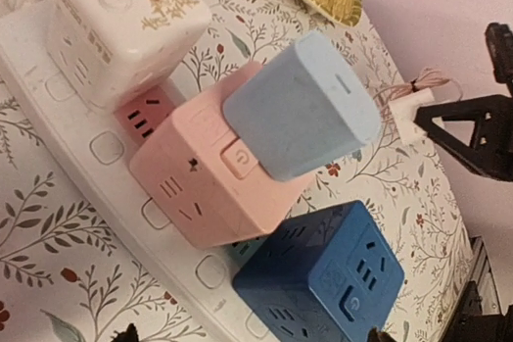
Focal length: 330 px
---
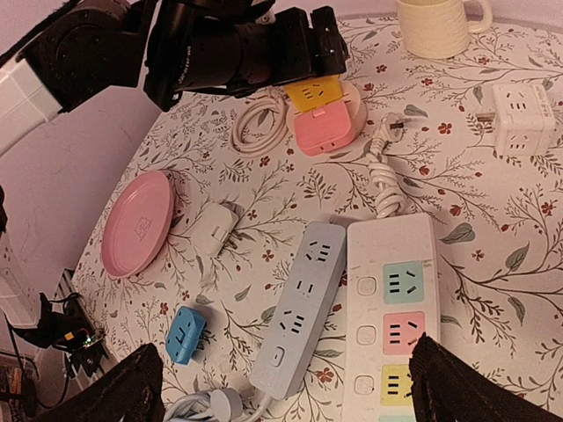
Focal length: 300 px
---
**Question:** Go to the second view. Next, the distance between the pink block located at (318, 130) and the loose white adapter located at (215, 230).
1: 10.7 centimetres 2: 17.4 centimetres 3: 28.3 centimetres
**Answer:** 2

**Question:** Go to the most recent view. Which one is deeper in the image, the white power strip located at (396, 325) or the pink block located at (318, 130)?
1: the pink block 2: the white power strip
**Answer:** 1

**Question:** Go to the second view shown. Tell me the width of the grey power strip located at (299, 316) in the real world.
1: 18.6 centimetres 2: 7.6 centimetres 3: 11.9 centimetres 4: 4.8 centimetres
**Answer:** 4

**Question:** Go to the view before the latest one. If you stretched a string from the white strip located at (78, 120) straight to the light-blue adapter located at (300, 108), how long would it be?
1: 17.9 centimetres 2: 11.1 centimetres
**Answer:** 2

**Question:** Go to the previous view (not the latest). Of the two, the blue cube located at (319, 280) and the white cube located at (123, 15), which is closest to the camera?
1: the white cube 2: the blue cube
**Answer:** 1

